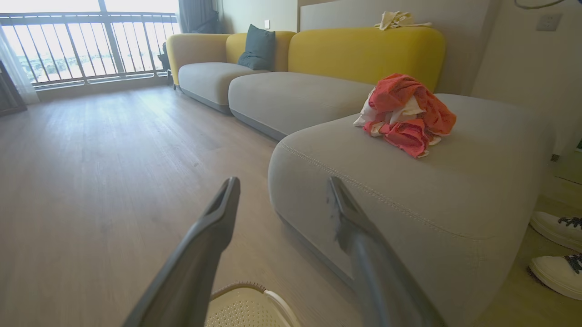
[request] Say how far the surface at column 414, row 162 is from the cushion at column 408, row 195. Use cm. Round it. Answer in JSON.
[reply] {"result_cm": 10}
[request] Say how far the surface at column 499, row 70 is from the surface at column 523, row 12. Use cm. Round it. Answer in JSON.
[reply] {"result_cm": 31}
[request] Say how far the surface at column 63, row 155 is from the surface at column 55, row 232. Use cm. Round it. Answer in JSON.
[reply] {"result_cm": 78}
